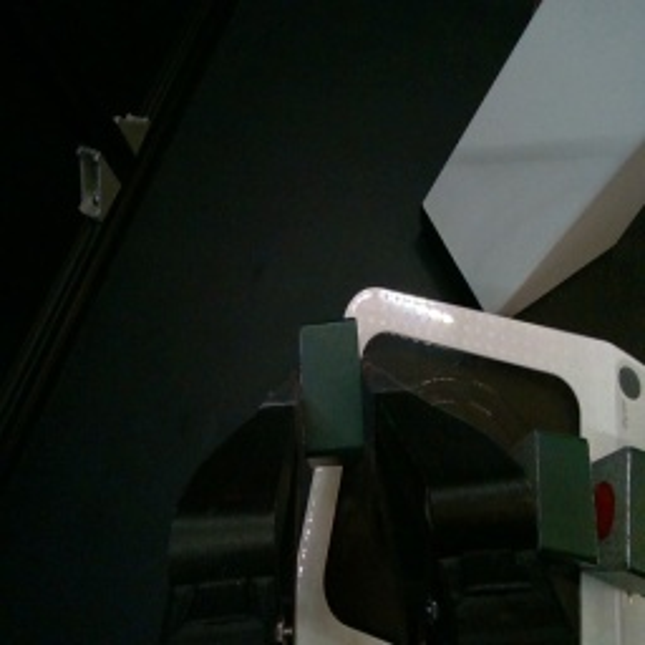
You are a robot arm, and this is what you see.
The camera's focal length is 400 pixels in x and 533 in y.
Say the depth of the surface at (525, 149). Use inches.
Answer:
The surface at (525, 149) sits about 8.7 in away.
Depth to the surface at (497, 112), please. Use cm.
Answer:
Its depth is about 23.4 cm.
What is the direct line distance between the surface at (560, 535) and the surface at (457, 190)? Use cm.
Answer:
About 16.4 cm.
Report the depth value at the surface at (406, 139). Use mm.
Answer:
It's 316 mm away.
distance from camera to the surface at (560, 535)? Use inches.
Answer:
Its depth is about 6.6 in.
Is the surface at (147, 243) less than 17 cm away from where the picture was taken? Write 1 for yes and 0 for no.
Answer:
0
